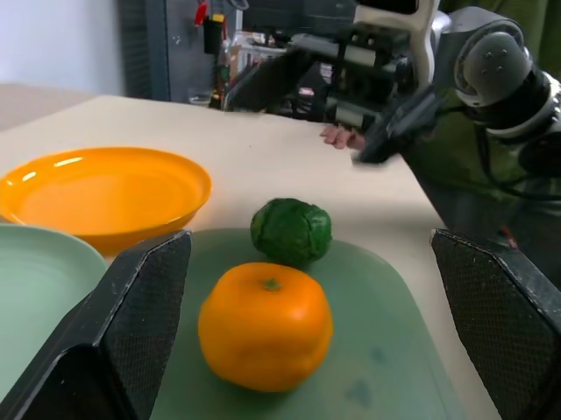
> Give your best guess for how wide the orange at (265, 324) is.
I'd say 0.069 m.
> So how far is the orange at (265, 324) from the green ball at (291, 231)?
0.102 m
